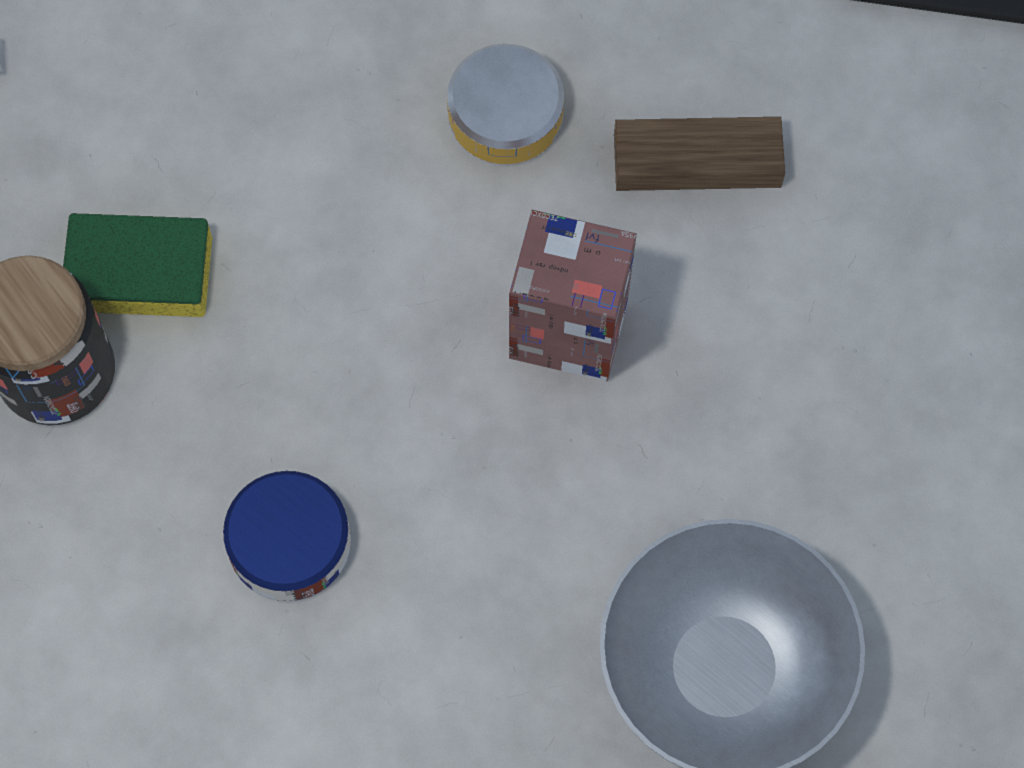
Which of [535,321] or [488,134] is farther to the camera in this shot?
[488,134]

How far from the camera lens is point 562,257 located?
1552 mm

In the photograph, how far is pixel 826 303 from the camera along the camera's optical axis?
1.678 metres

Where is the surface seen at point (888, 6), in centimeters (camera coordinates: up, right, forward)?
(28.4, 28.3, 175.9)

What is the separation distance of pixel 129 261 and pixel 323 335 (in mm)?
146

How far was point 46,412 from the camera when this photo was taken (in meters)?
1.613

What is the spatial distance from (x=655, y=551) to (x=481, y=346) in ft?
0.692

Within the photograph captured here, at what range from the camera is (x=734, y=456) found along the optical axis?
1639mm

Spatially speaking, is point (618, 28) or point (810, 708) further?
point (618, 28)

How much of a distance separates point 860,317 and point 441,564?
0.350 m

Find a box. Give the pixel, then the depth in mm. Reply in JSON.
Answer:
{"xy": [570, 294], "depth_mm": 1544}

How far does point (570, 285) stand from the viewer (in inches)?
60.85

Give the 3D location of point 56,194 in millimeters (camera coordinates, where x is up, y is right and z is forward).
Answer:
(138, -332, 1705)

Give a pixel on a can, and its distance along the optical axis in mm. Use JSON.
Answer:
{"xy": [287, 535], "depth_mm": 1582}

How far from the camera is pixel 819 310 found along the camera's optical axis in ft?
5.499

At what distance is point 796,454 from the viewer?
1639 mm

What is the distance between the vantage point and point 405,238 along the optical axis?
1694mm

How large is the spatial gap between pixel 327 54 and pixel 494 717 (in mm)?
515
